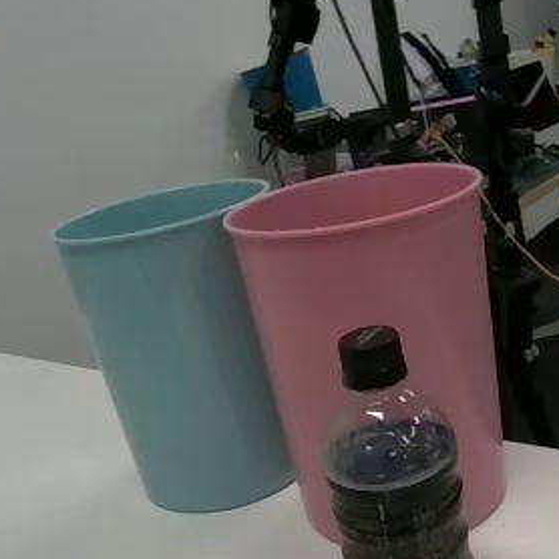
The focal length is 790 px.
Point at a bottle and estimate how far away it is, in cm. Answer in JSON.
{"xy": [391, 469], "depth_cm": 37.4}
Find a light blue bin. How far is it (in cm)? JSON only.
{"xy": [163, 300], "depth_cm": 53.2}
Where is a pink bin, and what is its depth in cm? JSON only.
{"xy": [415, 250], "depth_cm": 43.9}
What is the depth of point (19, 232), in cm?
172.9
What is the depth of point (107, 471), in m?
0.701
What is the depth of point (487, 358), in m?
0.508
